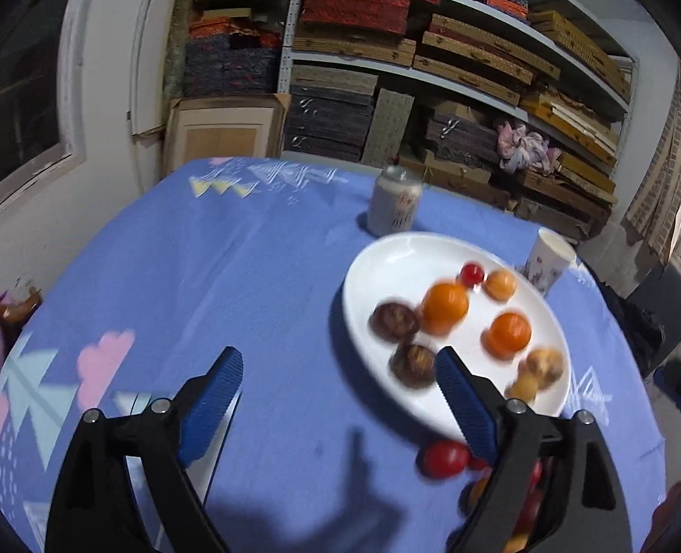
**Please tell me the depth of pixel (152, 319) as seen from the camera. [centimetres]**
20.7 cm.

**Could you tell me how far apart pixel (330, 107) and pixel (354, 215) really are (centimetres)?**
97.8 cm.

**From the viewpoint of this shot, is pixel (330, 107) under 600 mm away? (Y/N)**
N.

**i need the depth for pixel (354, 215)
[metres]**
0.398 m.

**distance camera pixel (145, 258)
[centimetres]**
25.9 cm.

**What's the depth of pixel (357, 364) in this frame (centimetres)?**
21.4 cm.

